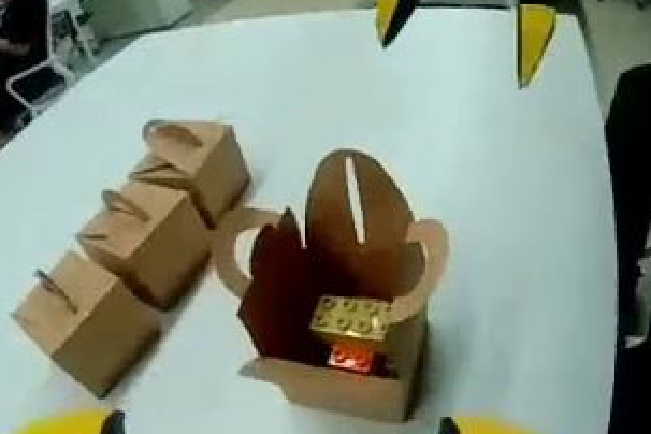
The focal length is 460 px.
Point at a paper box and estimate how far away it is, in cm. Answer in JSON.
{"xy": [196, 160], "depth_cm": 48.4}
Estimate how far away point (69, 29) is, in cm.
389.4
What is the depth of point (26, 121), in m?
2.203
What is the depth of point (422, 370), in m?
0.333
